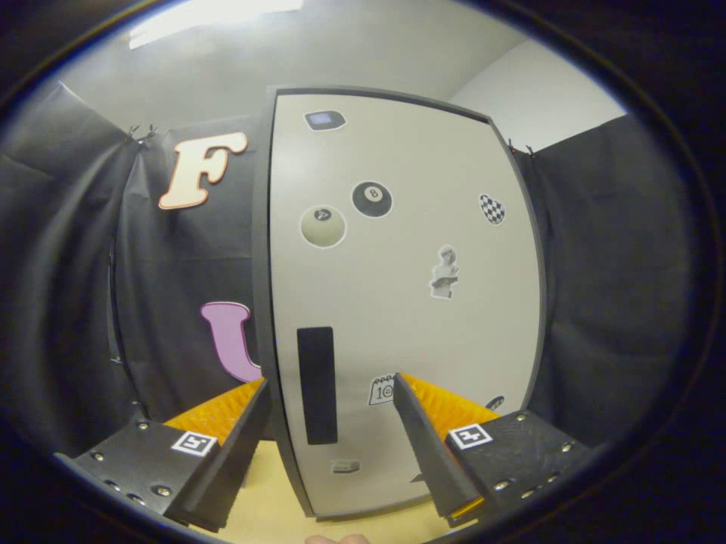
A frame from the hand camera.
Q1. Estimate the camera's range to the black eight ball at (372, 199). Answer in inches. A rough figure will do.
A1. About 9 in

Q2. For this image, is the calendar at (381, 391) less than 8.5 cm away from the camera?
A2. No

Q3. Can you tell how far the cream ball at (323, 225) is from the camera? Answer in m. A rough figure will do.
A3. About 0.21 m

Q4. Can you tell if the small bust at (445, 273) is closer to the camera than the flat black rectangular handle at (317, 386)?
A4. No

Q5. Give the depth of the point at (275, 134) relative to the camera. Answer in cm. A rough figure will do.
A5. About 22 cm

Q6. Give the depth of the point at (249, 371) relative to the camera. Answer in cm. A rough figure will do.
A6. About 52 cm

